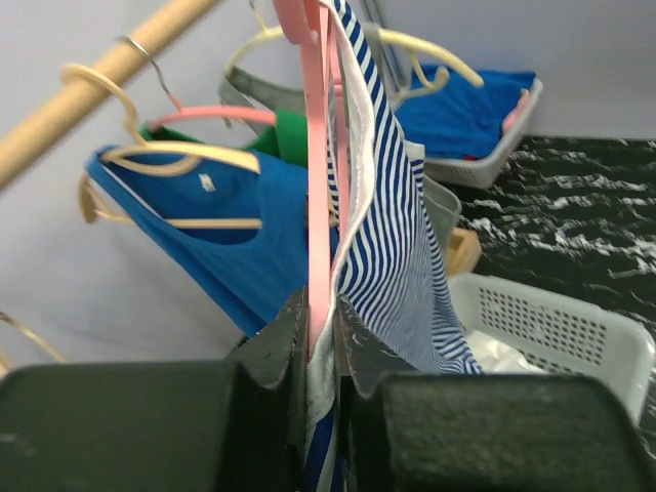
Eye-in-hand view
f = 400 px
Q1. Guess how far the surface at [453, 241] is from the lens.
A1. I'd say 72.2 cm.

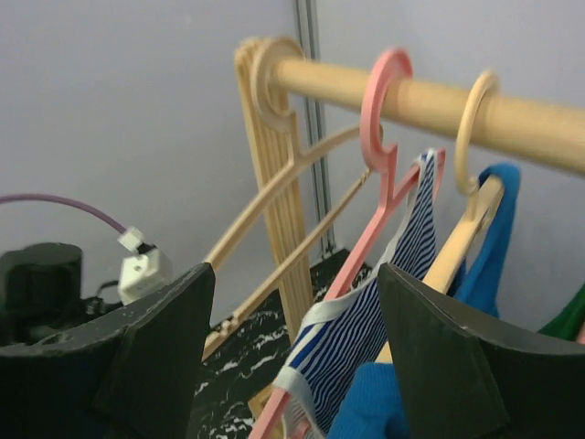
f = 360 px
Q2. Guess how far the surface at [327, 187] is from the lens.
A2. I'd say 87.1 cm.

